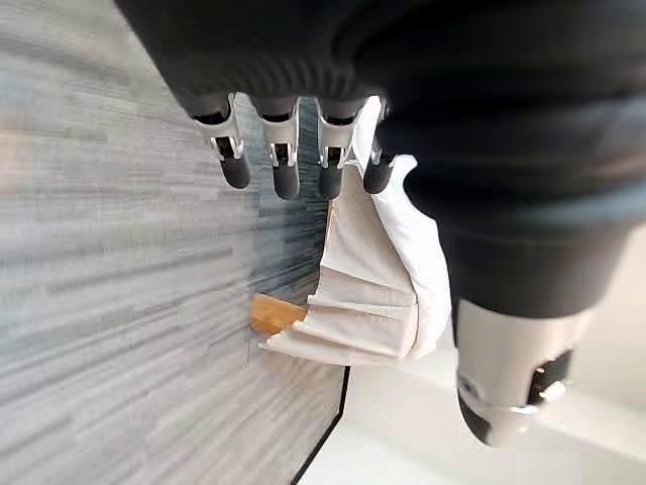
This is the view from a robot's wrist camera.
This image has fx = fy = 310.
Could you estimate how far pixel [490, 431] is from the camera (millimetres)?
119
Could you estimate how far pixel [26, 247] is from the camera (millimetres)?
578
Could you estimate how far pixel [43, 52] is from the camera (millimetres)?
543
